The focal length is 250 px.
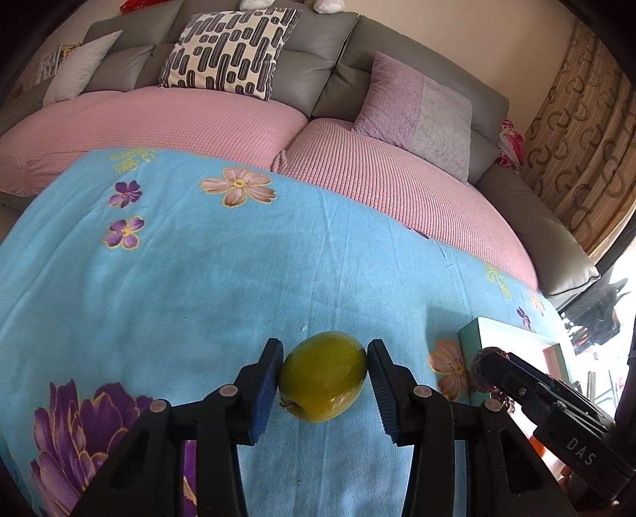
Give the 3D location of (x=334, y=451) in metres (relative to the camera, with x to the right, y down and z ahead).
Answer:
(0.008, 0.113, 0.132)

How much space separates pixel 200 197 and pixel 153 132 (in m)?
0.26

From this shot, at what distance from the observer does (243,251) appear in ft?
0.68

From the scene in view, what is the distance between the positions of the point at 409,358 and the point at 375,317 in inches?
1.95

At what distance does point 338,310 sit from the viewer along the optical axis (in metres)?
0.21

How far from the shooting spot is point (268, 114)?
1.632ft

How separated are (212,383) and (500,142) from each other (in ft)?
4.36

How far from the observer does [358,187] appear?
38.3 centimetres

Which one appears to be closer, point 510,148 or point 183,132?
point 183,132

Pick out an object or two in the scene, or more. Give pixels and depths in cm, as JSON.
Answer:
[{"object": "blue flowered cloth", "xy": [198, 286], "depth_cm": 17.0}, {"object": "pink-covered sofa", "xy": [357, 170], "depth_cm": 40.6}, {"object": "tray", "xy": [501, 330], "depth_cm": 23.9}, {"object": "yellow-green round fruit", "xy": [323, 377], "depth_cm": 9.6}]

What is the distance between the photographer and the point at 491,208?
60.2 cm

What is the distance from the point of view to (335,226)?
0.27m

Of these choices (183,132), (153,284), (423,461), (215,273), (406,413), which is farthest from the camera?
(183,132)

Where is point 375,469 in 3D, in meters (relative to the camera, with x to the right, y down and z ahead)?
(0.037, 0.131, 0.130)

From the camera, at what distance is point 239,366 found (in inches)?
5.86

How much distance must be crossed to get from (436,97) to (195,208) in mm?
783

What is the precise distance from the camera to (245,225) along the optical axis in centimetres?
22.5

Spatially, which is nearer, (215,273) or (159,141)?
(215,273)
